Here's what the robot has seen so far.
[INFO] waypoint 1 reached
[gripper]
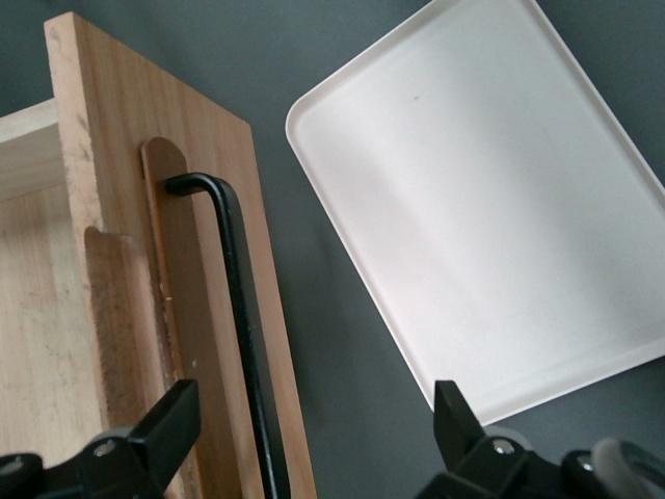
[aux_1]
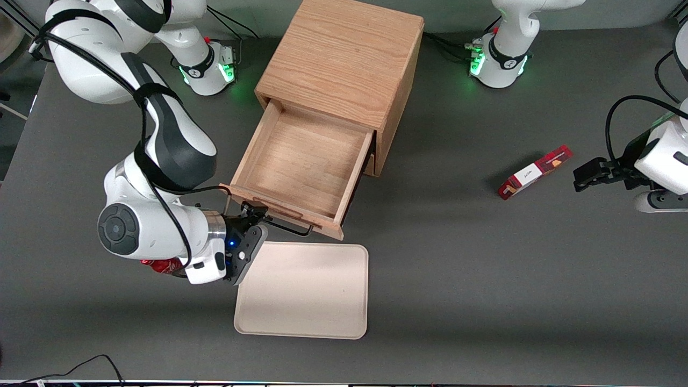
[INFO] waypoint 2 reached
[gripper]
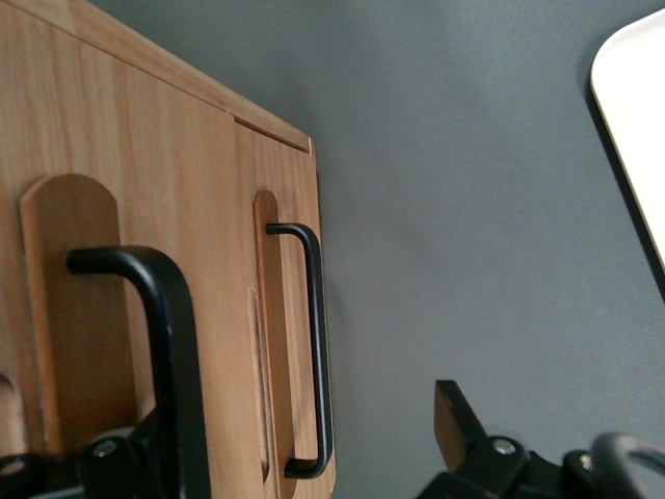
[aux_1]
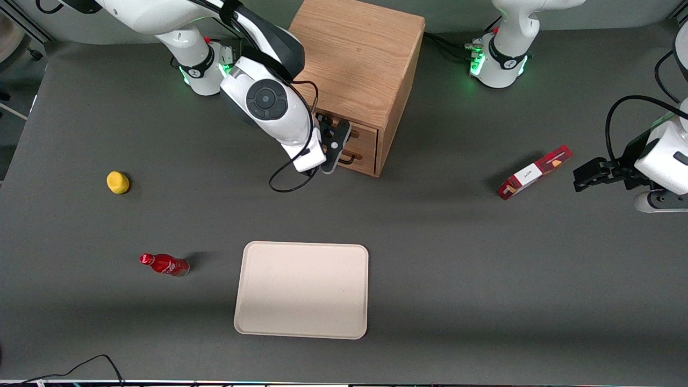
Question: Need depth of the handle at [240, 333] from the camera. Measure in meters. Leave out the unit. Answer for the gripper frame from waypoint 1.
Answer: 0.171

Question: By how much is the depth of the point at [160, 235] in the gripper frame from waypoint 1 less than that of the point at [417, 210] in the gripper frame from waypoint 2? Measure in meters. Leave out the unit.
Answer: 0.188

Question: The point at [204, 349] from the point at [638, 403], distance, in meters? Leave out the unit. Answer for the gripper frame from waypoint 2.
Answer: 0.355

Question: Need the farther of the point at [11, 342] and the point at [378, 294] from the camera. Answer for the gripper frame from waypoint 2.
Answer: point at [378, 294]

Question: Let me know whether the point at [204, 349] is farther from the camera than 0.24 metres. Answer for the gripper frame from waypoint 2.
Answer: nope

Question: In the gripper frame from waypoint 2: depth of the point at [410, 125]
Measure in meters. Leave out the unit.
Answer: 0.357

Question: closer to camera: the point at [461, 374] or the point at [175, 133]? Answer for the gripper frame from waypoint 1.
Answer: point at [175, 133]

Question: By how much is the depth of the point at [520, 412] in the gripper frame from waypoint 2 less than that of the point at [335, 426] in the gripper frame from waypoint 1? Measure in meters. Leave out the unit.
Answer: 0.087

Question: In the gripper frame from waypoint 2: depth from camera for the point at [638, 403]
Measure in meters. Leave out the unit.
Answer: 0.331

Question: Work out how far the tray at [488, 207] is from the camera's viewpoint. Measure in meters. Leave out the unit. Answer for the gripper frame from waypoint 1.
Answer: 0.390

